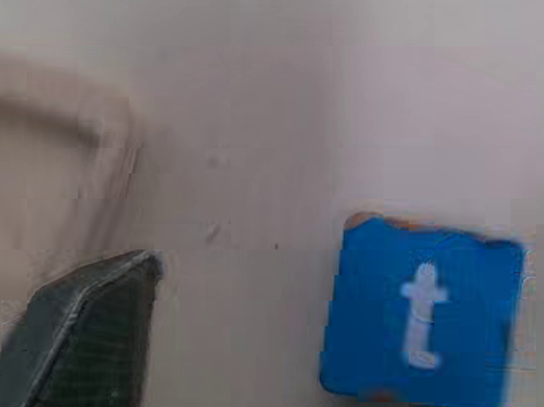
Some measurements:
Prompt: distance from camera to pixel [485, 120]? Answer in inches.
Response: 4.9

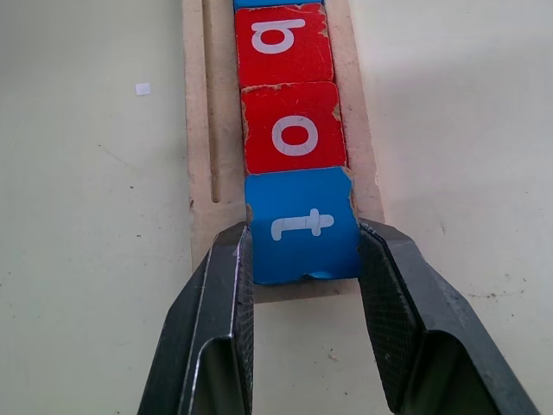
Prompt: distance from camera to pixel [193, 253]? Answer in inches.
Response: 4.3

